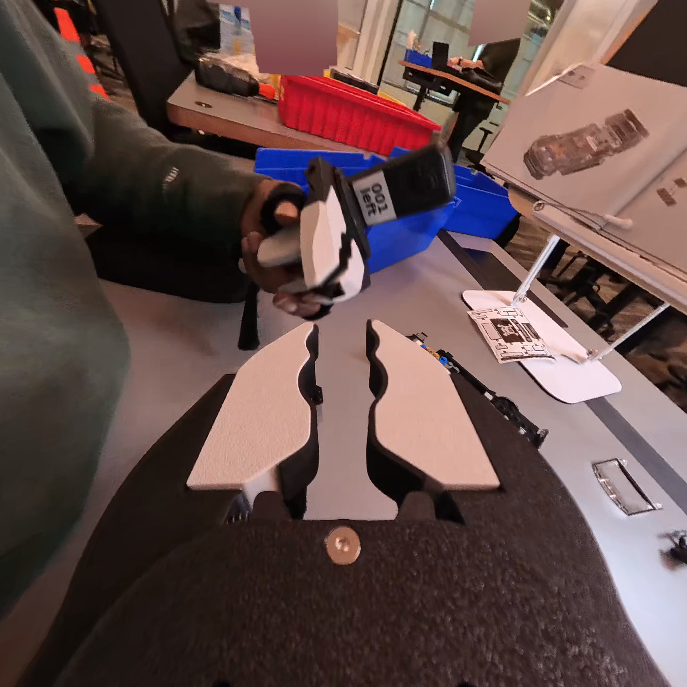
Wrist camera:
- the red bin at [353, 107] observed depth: 27.6 inches
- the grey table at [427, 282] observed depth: 19.0 inches
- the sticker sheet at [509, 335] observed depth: 16.2 inches
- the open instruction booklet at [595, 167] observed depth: 12.7 inches
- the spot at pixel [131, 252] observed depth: 11.7 inches
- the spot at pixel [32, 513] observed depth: 5.4 inches
